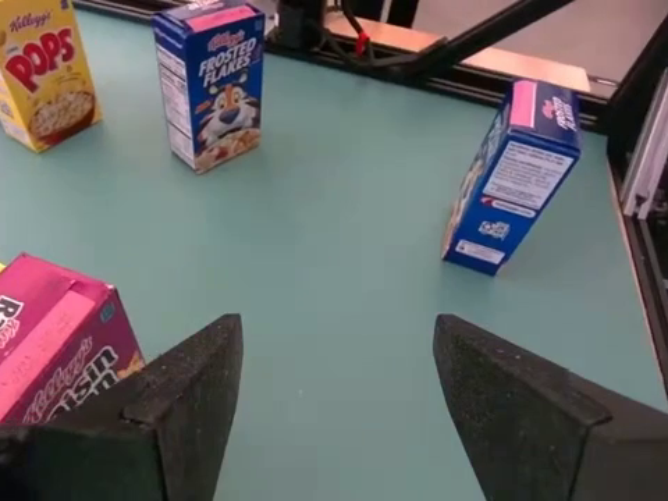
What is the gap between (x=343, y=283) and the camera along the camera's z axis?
330 mm

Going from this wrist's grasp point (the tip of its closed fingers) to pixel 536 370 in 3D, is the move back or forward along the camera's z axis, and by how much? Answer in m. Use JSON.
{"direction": "back", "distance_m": 0.033}

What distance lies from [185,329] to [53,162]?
207 mm

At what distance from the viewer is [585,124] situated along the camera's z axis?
51.0 cm

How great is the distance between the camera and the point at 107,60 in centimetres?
47.8

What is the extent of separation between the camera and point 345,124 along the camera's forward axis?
45.8cm

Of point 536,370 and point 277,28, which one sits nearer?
point 536,370

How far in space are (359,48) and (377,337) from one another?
35.7 cm

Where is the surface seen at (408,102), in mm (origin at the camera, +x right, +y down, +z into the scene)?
(80, -161, 500)

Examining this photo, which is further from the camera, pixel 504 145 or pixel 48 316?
pixel 504 145

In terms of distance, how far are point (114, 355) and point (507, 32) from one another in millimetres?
447

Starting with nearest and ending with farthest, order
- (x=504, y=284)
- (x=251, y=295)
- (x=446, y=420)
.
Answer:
(x=446, y=420), (x=251, y=295), (x=504, y=284)

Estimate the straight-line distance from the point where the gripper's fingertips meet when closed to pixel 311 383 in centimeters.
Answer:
17.8

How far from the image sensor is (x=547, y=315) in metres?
0.34

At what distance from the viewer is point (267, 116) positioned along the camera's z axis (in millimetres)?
449

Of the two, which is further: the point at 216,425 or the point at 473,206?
the point at 473,206

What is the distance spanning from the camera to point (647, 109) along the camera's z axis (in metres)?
0.46

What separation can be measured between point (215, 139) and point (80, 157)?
0.401 ft

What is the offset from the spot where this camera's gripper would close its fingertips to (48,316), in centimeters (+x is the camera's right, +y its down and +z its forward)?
(-10.0, 0.3, 3.7)

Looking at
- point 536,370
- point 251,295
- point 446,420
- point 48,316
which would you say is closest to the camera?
point 536,370

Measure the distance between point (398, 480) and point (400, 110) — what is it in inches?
14.42

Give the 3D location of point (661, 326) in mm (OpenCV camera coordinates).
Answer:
(241, 56, 350)

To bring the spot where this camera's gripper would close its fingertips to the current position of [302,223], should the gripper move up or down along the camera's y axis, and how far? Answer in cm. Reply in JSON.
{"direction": "up", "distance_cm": 4.2}

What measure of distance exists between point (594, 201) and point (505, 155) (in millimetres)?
209

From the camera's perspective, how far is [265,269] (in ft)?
1.08

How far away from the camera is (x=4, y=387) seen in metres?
0.13

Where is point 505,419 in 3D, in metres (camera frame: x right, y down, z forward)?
(0.029, 0.029, 0.078)
